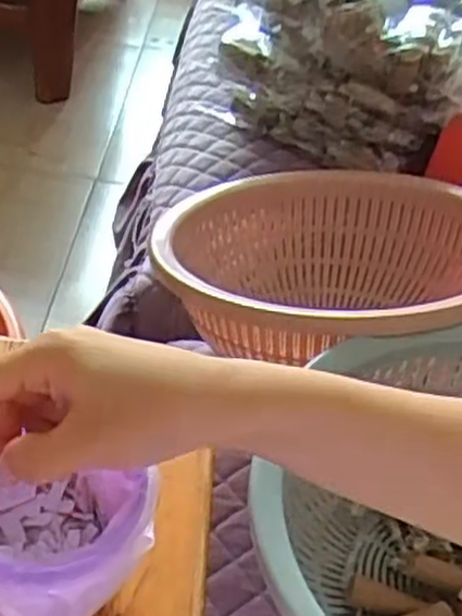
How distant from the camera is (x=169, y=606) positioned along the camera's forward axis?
0.415 metres

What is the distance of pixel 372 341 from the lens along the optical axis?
1.789ft

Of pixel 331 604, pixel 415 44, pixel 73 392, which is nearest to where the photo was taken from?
pixel 73 392

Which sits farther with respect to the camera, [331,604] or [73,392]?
[331,604]

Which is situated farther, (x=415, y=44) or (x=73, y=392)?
(x=415, y=44)

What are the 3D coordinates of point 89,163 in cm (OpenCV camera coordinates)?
(-27.7, -27.5, 158.5)

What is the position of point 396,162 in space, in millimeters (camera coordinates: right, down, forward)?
(151, -133, 826)

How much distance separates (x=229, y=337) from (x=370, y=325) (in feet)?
0.359

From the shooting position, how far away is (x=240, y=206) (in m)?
0.788

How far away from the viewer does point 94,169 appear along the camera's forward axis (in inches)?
62.16

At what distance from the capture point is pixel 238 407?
325 mm

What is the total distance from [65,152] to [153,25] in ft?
1.732

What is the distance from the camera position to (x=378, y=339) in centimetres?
54.5

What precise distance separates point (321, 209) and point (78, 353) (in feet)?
1.637

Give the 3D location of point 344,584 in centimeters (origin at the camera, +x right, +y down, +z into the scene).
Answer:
(7.5, 18.5, 54.0)

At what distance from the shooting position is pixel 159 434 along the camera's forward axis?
1.048 feet

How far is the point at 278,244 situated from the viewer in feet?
2.628

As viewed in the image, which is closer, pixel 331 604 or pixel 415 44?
pixel 331 604

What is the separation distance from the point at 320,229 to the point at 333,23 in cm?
17.8

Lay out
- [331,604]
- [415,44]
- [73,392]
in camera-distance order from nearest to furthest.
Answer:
[73,392]
[331,604]
[415,44]

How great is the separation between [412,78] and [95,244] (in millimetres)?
818

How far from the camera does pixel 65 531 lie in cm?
39.2

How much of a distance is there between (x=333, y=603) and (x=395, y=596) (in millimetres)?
39
